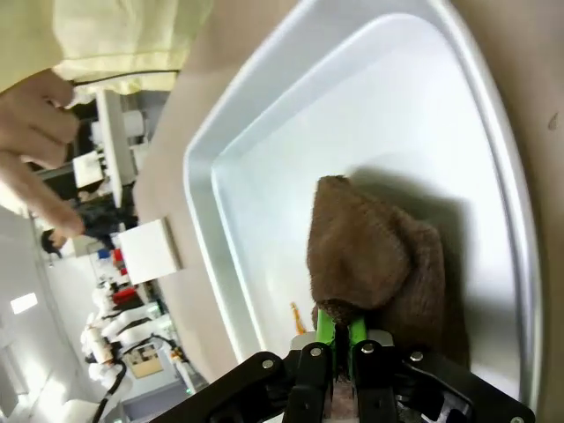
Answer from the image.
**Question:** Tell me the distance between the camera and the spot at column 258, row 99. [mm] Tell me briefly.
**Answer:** 193 mm from the camera.

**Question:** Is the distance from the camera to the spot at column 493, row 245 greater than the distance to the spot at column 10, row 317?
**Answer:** nope

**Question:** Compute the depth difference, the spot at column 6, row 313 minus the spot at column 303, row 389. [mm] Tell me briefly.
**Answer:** It's 2547 mm farther away.

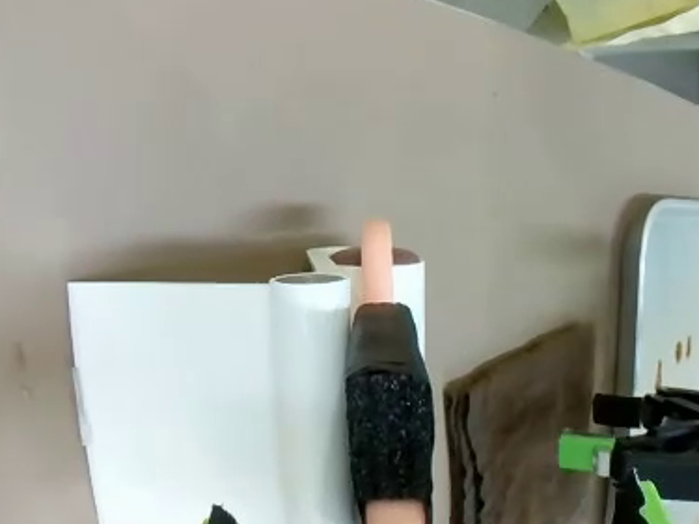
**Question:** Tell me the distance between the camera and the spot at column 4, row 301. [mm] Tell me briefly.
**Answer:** 229 mm from the camera.

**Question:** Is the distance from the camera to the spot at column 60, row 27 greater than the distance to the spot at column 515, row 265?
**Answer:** nope

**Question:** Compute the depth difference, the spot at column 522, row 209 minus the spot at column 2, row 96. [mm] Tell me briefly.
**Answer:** It's 212 mm farther away.

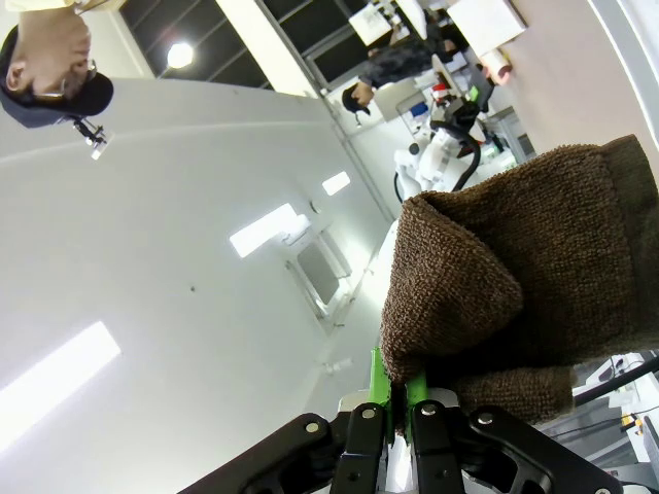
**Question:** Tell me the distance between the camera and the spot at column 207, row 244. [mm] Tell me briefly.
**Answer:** 2328 mm from the camera.

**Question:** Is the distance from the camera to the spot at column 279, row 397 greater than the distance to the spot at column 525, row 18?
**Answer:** yep

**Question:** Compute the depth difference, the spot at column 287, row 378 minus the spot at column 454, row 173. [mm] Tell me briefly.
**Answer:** It's 1381 mm farther away.

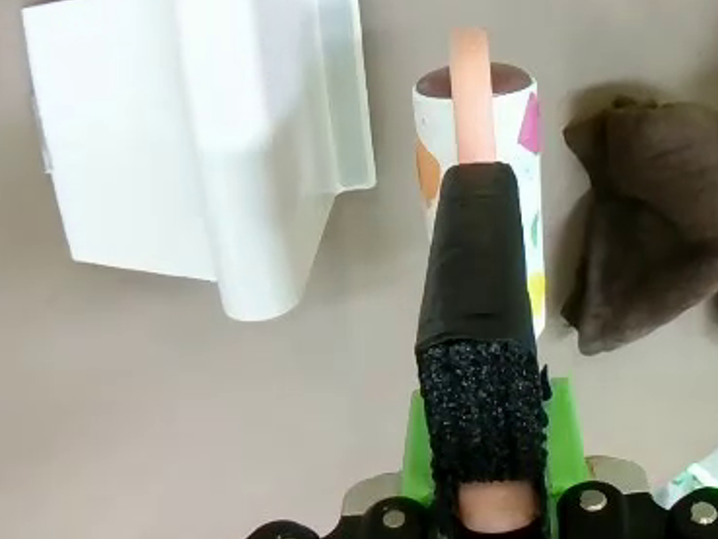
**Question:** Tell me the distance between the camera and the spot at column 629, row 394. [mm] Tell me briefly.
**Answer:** 503 mm from the camera.

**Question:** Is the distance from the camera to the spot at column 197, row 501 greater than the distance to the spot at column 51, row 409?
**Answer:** yep

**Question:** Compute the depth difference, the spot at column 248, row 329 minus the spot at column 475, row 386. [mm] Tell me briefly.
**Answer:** It's 222 mm farther away.

